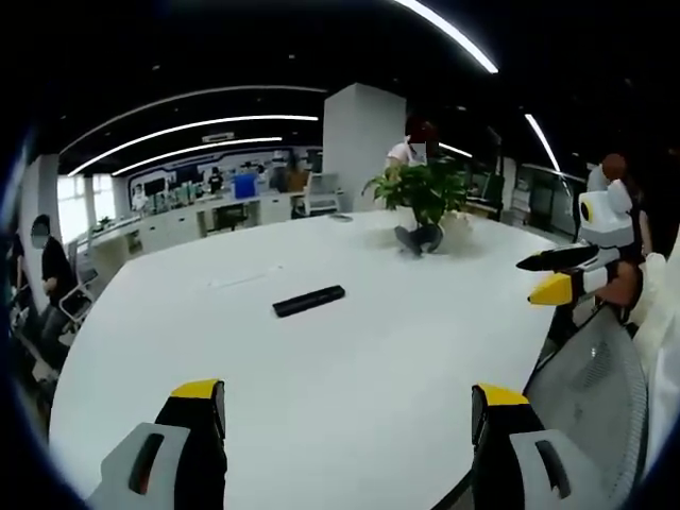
Tell me how far into the scene the slim black remote control at <309, 299> sits, measured from the camera. Measure in centimeters. Round it. Answer in a sentence.
From the lens, the slim black remote control at <309, 299> is about 44 cm away.
Estimate the camera's range to the point at <390, 176>. Measure in centimeters. Round it. Answer in a sentence.
The range from the camera to the point at <390, 176> is 79 cm.
What's the camera depth reading for the large white oval table at <351, 361> in centimeters? Round it. Answer in a sentence.
The large white oval table at <351, 361> is at a depth of 31 cm.
What's the as-the-crow-flies distance from the slim black remote control at <309, 299> to the large white oval table at <351, 361> in centimeters? Round it. Answer in a sentence.
The slim black remote control at <309, 299> and the large white oval table at <351, 361> are 17 cm apart.
What's the distance from my viewpoint to the point at <373, 145> in centimeters? Round it. Answer in a sentence.
Relative to the camera, the point at <373, 145> sits at a depth of 251 cm.
Need to know the nearer one: the point at <319, 294> or the point at <303, 438>. Answer in a sentence.
Looking at the point at <319, 294> and the point at <303, 438>, what sits nearer the lens is the point at <303, 438>.
